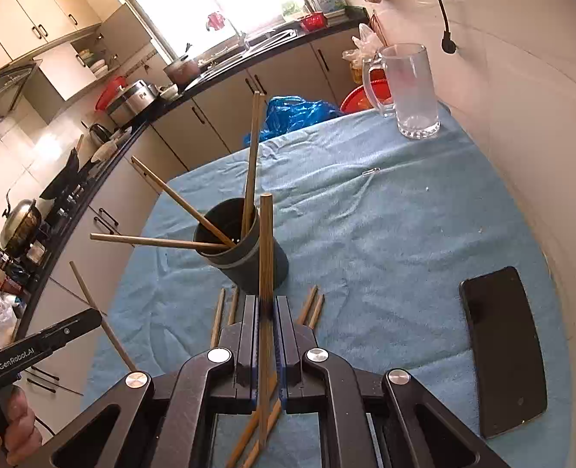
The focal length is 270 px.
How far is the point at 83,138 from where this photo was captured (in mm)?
1384

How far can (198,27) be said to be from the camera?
4.674ft

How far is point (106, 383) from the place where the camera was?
1.027 ft

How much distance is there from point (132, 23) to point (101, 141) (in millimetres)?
963

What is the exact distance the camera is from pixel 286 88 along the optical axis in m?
1.285

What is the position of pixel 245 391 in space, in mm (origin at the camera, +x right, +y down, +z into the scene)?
(-12, 46, 67)

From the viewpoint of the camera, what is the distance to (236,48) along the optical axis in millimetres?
1505

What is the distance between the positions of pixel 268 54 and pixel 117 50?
1.333 meters

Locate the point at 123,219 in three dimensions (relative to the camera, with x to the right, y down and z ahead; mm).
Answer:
(-815, -74, 1135)

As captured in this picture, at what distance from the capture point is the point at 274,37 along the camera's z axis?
1.307 m

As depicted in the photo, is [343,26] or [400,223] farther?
[343,26]

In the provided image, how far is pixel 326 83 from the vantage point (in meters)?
1.247

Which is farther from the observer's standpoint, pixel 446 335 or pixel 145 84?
pixel 145 84

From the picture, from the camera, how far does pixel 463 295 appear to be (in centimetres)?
22.0

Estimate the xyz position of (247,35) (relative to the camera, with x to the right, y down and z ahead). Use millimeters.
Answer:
(-241, -1382, 1444)

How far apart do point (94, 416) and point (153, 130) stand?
1769mm

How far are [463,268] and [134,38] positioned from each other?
2.284m

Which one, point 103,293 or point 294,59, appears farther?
point 294,59

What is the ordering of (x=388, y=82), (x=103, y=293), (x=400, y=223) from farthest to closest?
1. (x=103, y=293)
2. (x=388, y=82)
3. (x=400, y=223)

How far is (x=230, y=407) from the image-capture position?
2.56 inches

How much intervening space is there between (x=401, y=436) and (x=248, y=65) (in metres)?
1.486

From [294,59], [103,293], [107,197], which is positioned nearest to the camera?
[103,293]

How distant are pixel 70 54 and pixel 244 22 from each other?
1.247 meters
